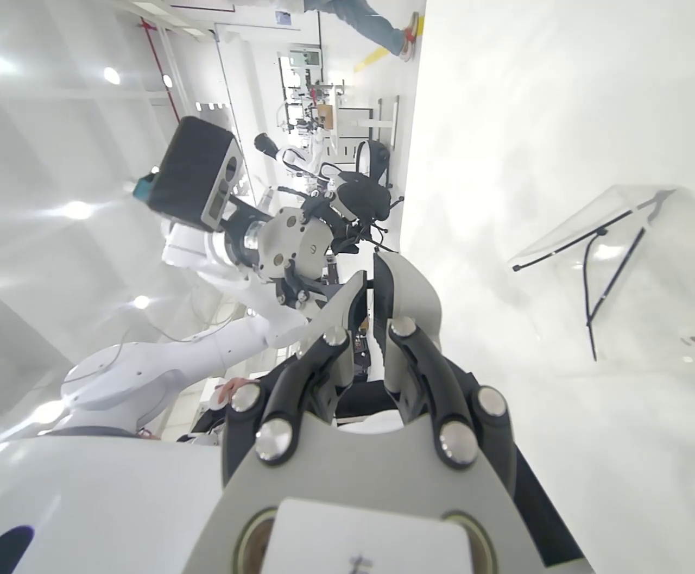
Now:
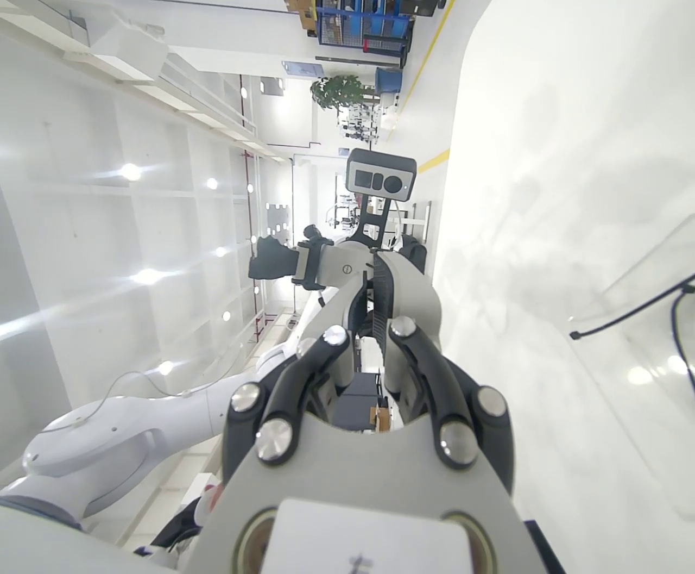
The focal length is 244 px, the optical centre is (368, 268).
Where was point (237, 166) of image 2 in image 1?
[139, 46]
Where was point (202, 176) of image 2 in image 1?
[94, 65]
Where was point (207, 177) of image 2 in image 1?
[101, 66]
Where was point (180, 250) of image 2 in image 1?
[103, 174]
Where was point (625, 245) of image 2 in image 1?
[569, 194]
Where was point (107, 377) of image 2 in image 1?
[81, 317]
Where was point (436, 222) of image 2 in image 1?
[406, 125]
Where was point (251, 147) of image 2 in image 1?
[149, 11]
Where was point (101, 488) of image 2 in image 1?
[141, 412]
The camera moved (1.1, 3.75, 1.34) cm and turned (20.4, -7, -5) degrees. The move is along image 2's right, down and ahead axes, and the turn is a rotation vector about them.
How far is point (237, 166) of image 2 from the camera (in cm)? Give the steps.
Match in image 1: (139, 46)
Lens distortion: small
Without the rotation = (139, 46) rotated by (-20.4, 7, 5) degrees = (238, 169)
Disparity in y = 169 − 166 = 3 px, too small to triangulate
Depth ≈ 629.0 cm
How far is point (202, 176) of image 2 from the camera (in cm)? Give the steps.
Match in image 1: (94, 65)
Lens distortion: small
Without the rotation = (94, 65) rotated by (-20.4, 7, 5) degrees = (204, 179)
Disparity in y = 179 − 176 = 3 px, too small to triangulate
Depth ≈ 516.7 cm
